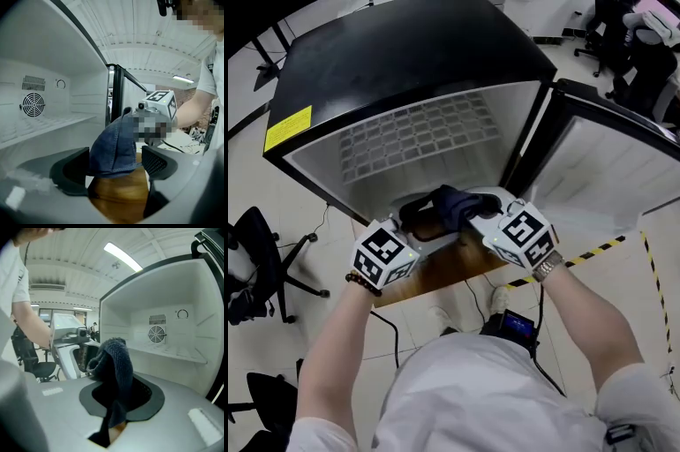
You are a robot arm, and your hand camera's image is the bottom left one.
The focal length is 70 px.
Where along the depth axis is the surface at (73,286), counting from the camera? 222.9 centimeters
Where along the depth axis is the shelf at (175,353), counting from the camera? 11.9 centimeters
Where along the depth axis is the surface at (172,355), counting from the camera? 11.0 centimeters
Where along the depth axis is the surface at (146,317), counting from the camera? 32.1 centimeters
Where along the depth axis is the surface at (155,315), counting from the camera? 27.8 centimeters
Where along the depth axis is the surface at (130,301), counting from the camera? 25.4 centimeters
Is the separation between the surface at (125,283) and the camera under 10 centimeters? no
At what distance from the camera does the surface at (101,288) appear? 247.9 centimeters
